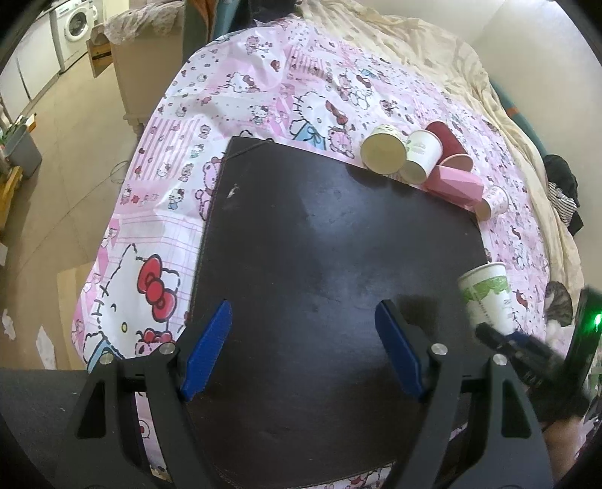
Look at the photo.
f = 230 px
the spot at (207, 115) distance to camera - 270 mm
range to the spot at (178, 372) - 62 mm
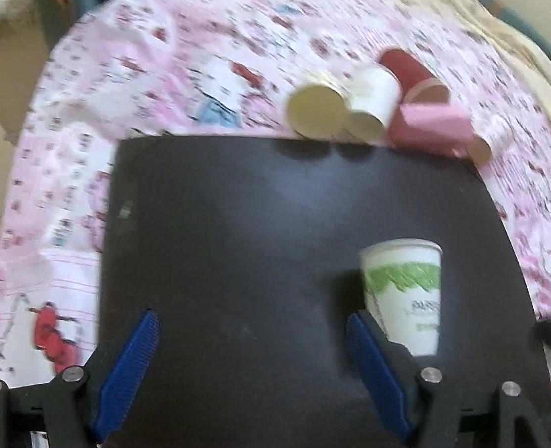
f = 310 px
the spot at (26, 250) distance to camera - 208 mm
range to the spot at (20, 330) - 170 mm
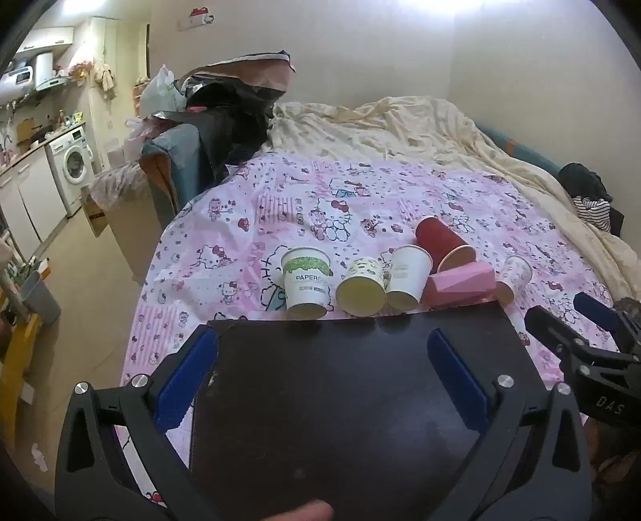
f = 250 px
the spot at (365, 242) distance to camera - 496 mm
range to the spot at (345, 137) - 1075 mm
